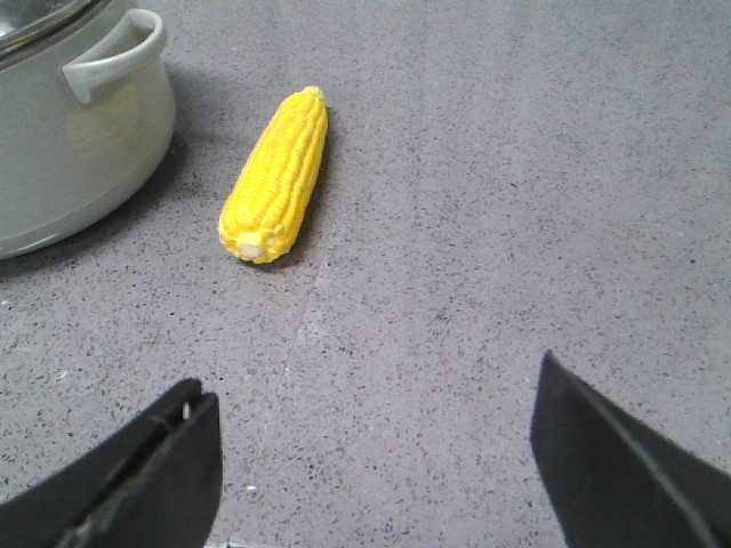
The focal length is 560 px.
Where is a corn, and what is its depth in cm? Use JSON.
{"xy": [263, 214], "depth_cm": 34.3}
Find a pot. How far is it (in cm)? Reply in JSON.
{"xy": [87, 119], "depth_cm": 33.9}
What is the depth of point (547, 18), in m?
0.577
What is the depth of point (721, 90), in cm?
48.5
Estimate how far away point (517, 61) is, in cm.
52.8
